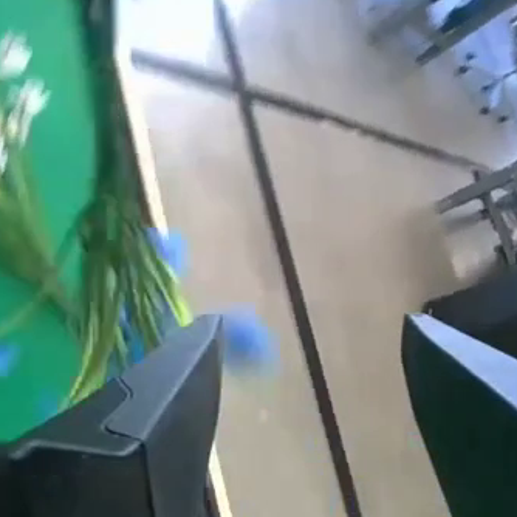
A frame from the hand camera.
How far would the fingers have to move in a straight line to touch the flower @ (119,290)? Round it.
36 centimeters.
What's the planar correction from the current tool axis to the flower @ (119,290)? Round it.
15 centimeters to the left, 13 centimeters down.
